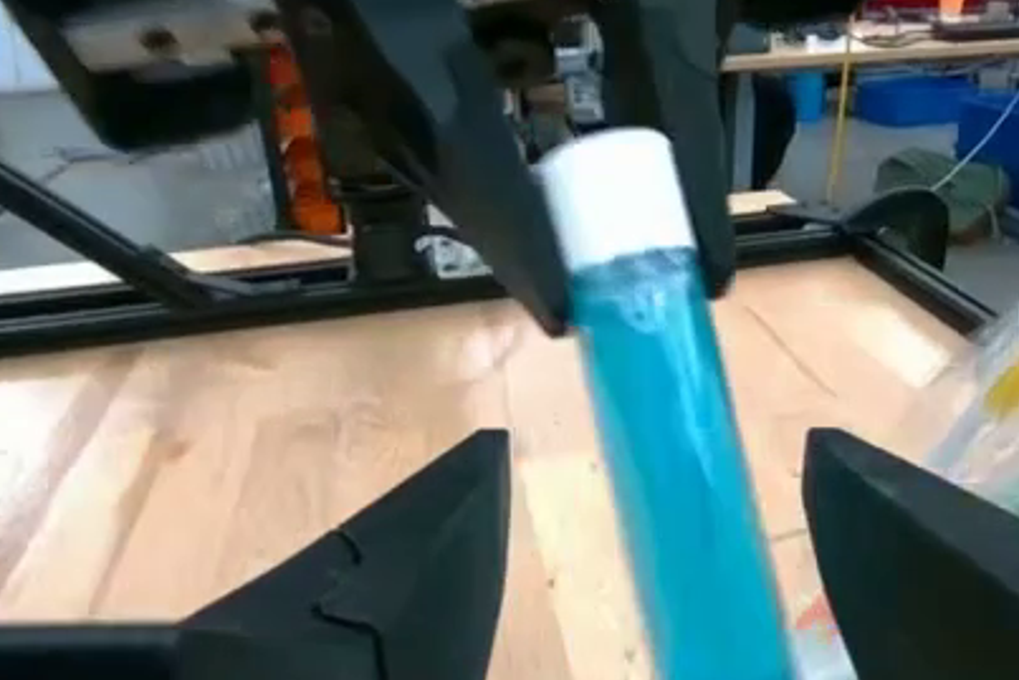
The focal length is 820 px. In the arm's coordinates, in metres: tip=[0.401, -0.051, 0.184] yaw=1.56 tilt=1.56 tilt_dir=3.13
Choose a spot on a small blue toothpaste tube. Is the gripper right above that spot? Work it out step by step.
Small blue toothpaste tube: pixel (678, 491)
Spot straight below the gripper: (657, 506)
Error right in the image ≈ 0.003 m
Error up in the image ≈ 0.002 m
Image right, in the arm's axes = (cos(yaw), sin(yaw)) = (cos(1.56), sin(1.56)) = (0.011, 1.000)
Image up, in the arm's axes = (-sin(yaw), cos(yaw)) = (-1.000, 0.011)
Move = error right × image right + error up × image up = 0.003 × (0.011, 1.000) + 0.002 × (-1.000, 0.011) = (-0.002, 0.003) m
Target = tip + move = (0.401, -0.051) + (-0.002, 0.003) = (0.399, -0.048) m
Length of the move = √((-0.002)² + 0.003²) = 0.004 m
Lined up (within 0.02 m)? 0.004 < 0.02, so yes
